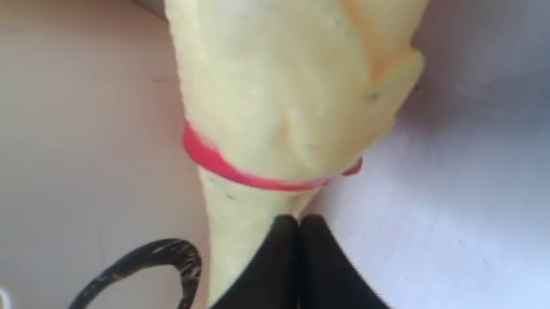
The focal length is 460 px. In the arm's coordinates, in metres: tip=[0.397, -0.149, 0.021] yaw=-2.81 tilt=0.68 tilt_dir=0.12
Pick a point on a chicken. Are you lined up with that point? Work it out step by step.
Chicken: pixel (294, 19)
Where the gripper would land if it went straight down: (377, 200)
Offset right in the picture ≈ 0.019 m (measured parallel to the ground, though from here the point appears left of the landing spot)
Offset up in the picture ≈ 0.058 m
Picture right, in the arm's axes = (cos(yaw), sin(yaw)) = (cos(-2.81), sin(-2.81)) = (-0.946, -0.326)
Picture up, in the arm's axes = (-sin(yaw), cos(yaw)) = (0.326, -0.946)
Move = offset right × picture right + offset up × picture up = 0.019 × (-0.946, -0.326) + 0.058 × (0.326, -0.946) = (0.001, -0.061) m
Goal = tip + move = (0.397, -0.149) + (0.001, -0.061) = (0.398, -0.210) m
Distance to move = √(0.001² + (-0.061)²) = 0.061 m
Lined up (within 0.02 m)? 0.061 ≥ 0.02, so no
